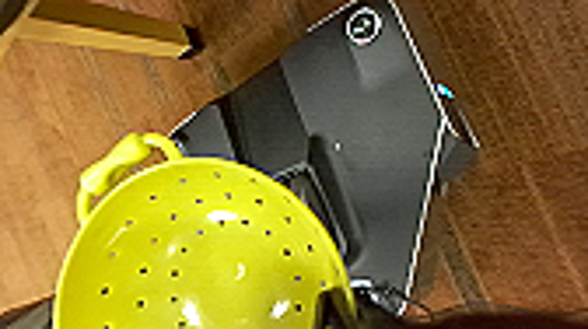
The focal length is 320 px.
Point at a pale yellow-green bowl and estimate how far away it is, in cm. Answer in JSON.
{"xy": [201, 253], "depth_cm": 15.1}
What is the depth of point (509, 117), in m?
0.67
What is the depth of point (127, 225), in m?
0.14
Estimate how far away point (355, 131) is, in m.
0.55
